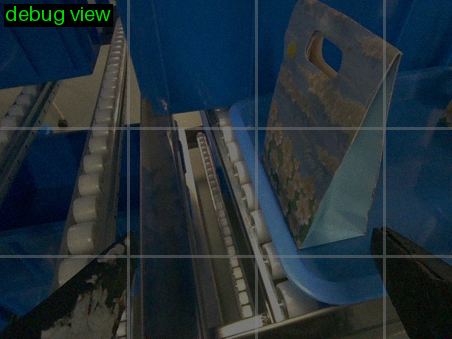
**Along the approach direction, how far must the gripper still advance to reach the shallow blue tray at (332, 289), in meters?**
approximately 0.044 metres

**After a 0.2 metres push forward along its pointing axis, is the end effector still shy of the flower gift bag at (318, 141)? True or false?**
false

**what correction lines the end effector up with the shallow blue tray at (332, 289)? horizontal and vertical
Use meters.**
right: 0.055 metres / down: 0.088 metres

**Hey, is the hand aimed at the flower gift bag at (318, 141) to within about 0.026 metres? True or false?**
false

